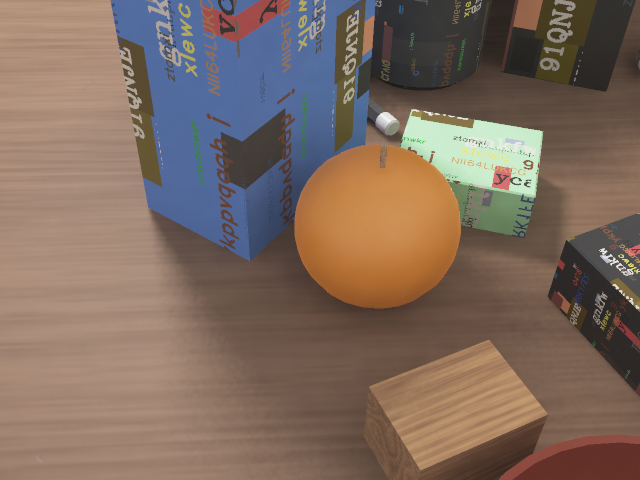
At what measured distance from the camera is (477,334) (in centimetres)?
32.9

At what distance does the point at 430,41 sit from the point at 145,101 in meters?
0.176

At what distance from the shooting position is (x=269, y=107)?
316 mm

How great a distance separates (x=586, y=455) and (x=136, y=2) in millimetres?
229

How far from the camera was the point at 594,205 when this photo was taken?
0.390 metres

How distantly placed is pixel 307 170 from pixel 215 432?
0.437ft

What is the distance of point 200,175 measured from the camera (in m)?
0.340

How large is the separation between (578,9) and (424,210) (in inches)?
8.20

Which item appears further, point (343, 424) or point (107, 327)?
point (107, 327)

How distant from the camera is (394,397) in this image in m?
0.268

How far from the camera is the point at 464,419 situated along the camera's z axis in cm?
26.2

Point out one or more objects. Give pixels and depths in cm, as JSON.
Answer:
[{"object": "block", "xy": [453, 418], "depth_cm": 26.2}]

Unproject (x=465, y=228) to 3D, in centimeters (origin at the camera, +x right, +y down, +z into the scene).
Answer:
(7.0, -0.6, 37.6)

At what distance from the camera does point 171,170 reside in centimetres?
35.1

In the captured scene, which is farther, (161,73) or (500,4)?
(500,4)

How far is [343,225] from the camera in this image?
298mm

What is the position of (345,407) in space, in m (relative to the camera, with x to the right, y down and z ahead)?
(0.010, 0.065, 0.302)

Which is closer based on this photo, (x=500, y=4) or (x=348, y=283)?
(x=348, y=283)
